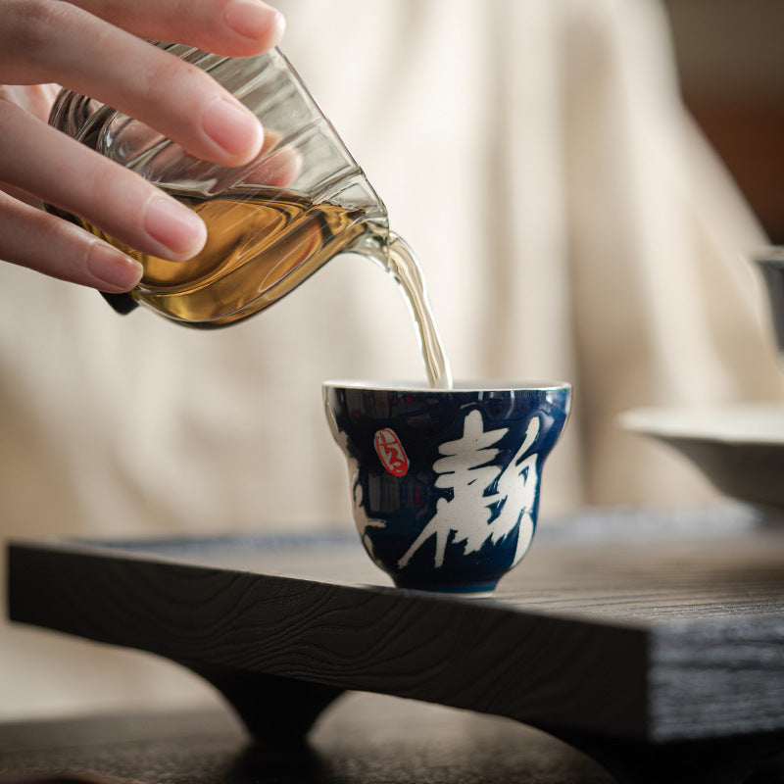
The width across the glass pitcher at (243, 199) works out to 9.3 centimetres.
The direct distance between the glass pitcher at (243, 199) and the blue glazed teacup at (445, 475) works out to 8.9 centimetres.
